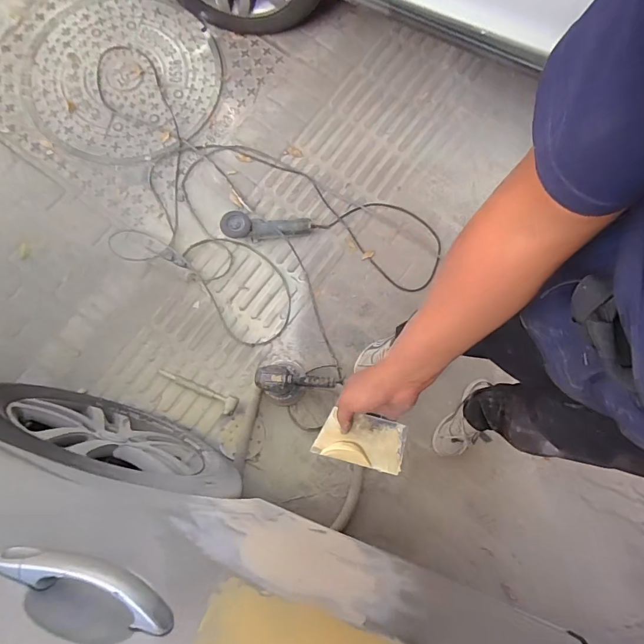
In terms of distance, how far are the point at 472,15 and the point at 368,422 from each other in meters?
1.108

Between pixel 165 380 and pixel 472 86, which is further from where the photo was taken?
pixel 472 86

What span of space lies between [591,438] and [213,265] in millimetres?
1141

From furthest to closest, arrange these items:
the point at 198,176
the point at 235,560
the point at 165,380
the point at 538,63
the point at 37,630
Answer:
1. the point at 198,176
2. the point at 165,380
3. the point at 538,63
4. the point at 235,560
5. the point at 37,630

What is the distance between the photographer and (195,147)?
4.867ft

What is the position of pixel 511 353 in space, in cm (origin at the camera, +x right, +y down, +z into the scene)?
(30.1, 5.0, 65.5)

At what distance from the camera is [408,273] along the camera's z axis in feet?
4.638

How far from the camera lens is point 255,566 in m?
0.548

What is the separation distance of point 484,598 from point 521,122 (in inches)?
61.80

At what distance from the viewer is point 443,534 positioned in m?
1.277

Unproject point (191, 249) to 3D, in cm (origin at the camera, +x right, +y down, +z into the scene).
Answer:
(-43.4, -24.1, 136.8)

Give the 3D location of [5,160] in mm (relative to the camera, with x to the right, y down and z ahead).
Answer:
(-1087, -554, 1415)

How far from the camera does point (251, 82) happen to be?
1.563 m

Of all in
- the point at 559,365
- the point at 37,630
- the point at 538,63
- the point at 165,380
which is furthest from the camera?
the point at 165,380

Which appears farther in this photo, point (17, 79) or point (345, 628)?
point (17, 79)

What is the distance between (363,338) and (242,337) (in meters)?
0.399

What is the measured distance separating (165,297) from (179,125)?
2.120 feet

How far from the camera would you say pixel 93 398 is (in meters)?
1.169

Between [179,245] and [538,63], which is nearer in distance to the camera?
[538,63]

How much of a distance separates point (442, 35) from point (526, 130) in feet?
1.907

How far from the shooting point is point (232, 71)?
5.108ft

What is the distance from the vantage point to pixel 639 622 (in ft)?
3.916

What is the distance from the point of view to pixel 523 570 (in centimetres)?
124.5
